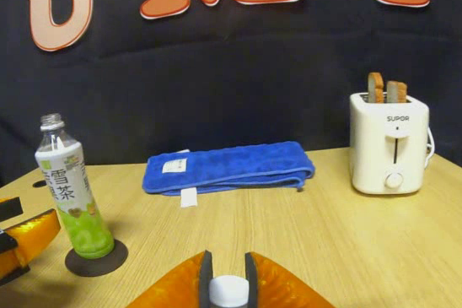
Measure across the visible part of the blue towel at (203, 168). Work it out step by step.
Physical size ≈ 38.3 cm
Edge pixels: (145, 172), (311, 163)
Size in the image = √((311 - 145)² + (172 - 163)²) = 166 px
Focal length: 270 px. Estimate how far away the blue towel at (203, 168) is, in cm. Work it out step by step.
Depth = focal length · physical size / size in the image = 270 · 38.3 / 166 = 62.3 cm
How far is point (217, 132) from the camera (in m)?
0.691
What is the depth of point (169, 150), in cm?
72.8
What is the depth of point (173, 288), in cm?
10.4
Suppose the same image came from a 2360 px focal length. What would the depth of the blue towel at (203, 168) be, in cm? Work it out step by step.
Depth = focal length · physical size / size in the image = 2360 · 38.3 / 166 = 544.5 cm
